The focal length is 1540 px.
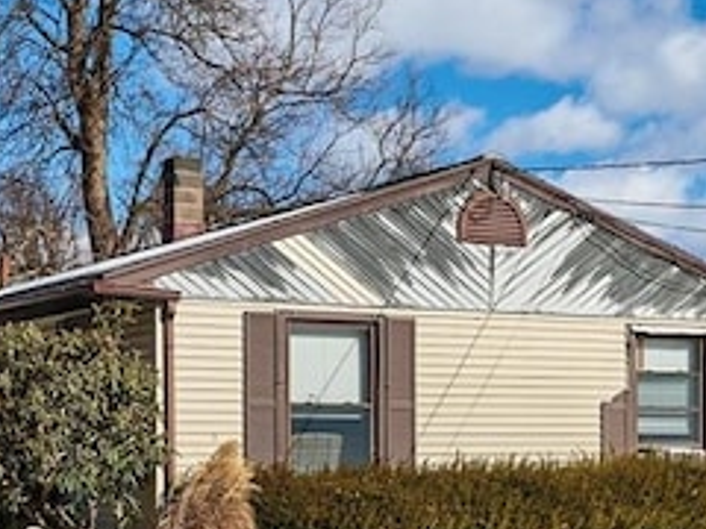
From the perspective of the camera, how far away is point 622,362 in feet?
55.2

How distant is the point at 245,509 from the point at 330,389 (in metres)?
2.62

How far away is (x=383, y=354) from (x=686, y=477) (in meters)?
3.17

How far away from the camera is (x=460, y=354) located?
15.9 metres

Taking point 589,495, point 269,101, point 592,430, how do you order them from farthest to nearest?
1. point 269,101
2. point 592,430
3. point 589,495

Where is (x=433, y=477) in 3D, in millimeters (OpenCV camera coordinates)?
(704, 1860, 13455)

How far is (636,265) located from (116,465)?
6.33m

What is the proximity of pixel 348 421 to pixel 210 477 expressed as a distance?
2.54 metres

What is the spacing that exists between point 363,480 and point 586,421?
414 cm

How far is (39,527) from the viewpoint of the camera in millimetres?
13793

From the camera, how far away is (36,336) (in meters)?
14.1

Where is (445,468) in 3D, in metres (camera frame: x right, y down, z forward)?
(0.84, 1.87, 14.08)

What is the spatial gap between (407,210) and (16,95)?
15.2 m

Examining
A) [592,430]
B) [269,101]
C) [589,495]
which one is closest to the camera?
[589,495]

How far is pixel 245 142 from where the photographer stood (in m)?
30.9

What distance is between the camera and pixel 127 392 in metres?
14.2

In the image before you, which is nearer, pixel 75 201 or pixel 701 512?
pixel 701 512

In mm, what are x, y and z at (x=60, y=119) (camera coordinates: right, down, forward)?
(-5543, -2756, 29074)

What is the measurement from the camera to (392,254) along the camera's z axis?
15.6m

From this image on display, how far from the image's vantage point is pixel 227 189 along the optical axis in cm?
3082

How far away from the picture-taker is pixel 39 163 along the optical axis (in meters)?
29.6

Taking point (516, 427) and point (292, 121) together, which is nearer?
point (516, 427)

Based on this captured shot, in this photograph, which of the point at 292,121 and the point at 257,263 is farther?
the point at 292,121
